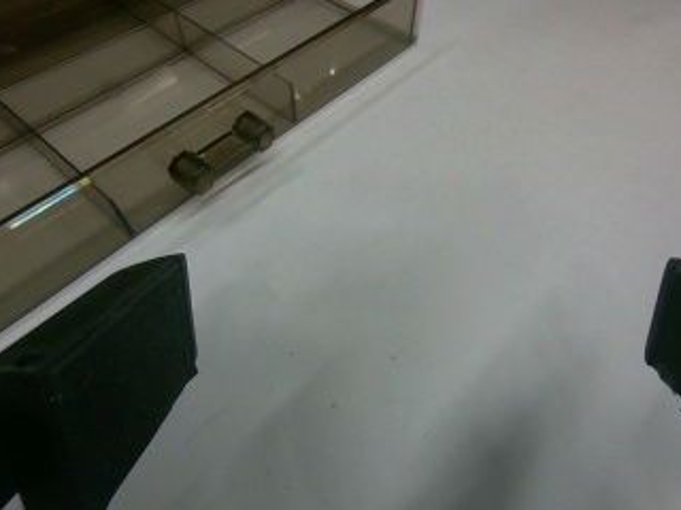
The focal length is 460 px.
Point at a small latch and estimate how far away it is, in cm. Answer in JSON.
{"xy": [198, 166], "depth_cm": 13.9}
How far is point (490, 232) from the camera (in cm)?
15.2
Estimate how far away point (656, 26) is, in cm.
23.0
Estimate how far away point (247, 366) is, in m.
0.123
